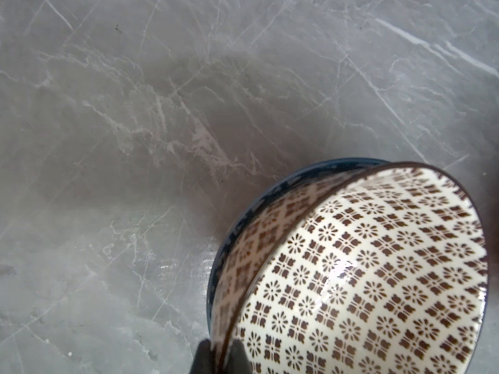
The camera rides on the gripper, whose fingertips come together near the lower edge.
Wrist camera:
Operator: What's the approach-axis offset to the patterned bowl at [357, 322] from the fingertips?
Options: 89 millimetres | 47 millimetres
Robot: 47 millimetres
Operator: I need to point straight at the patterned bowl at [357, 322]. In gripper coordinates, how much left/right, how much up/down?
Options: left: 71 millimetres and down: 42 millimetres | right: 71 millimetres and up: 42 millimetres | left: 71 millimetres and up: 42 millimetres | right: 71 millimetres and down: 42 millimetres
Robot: right: 71 millimetres and down: 42 millimetres
